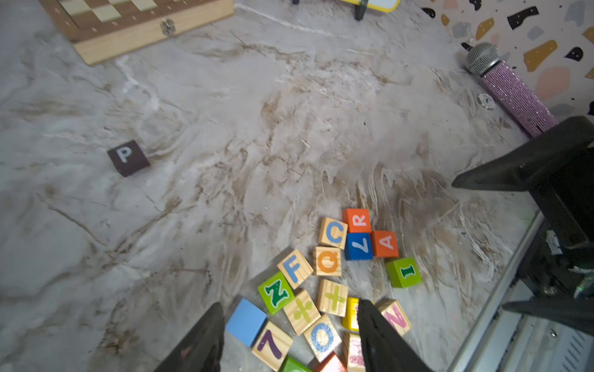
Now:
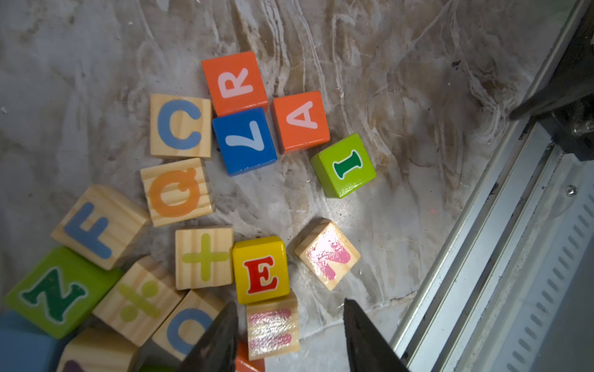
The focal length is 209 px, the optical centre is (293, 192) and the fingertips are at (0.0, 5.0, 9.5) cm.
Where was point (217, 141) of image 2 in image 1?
[347, 243]
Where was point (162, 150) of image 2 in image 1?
[326, 241]
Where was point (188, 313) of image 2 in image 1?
[322, 326]
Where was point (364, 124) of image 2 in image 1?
[414, 252]
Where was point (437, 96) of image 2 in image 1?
[454, 248]
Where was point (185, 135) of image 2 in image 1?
[336, 237]
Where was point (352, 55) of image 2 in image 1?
[408, 217]
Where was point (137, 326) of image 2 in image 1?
[299, 323]
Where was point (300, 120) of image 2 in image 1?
[385, 243]
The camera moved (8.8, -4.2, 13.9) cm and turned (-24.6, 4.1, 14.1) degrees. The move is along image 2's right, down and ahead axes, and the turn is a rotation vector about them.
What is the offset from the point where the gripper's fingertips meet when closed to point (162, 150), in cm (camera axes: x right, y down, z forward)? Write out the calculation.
In image 1: (326, 241)
Lens distortion: small
With the camera's turn undone = (326, 241) rotated by (24.6, -4.1, -14.1) degrees = (310, 143)
Disparity in x = 310 - 162 = 148 px
Pixels from centre = 310 - 293 = 17 px
Depth = (focal length × move right - pixels from centre × move ahead) / disparity = (209 × 8.8 - 17 × 13.9) / 148 = (1839.2 - 236.3) / 148 = 1602.9 / 148 = 10.8 cm
Right of the camera ≈ -6.8 cm
Down from the camera ≈ -2.0 cm
Offset = (right, down, depth) - fingertips = (-6.8, -2.0, 10.8) - (0.0, 5.0, 9.5) = (-6.8, -7.0, 1.3) cm
Would the fingertips close on that exact spot? no
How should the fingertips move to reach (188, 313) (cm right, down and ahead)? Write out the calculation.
In image 1: (322, 326)
Lens distortion: small
With the camera's turn undone = (322, 326) rotated by (24.6, -4.1, -14.1) degrees = (321, 214)
Disparity in x = 321 - 188 = 133 px
Pixels from centre = 321 - 293 = 28 px
Depth = (focal length × move right - pixels from centre × move ahead) / disparity = (209 × 8.8 - 28 × 13.9) / 133 = (1839.2 - 389.2) / 133 = 1450 / 133 = 10.9 cm
Right of the camera ≈ -5.5 cm
Down from the camera ≈ 5.9 cm
Offset = (right, down, depth) - fingertips = (-5.5, 5.9, 10.9) - (0.0, 5.0, 9.5) = (-5.5, 0.9, 1.4) cm
Would the fingertips close on that exact spot? no
